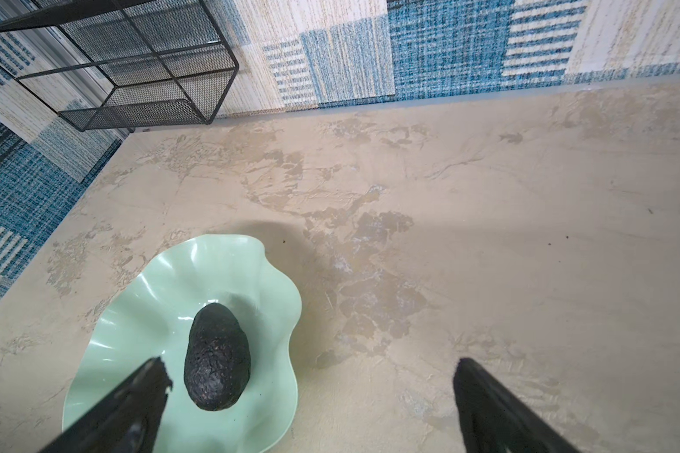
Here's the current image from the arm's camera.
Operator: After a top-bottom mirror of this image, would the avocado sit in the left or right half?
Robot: left
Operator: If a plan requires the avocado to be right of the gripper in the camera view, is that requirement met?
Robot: no
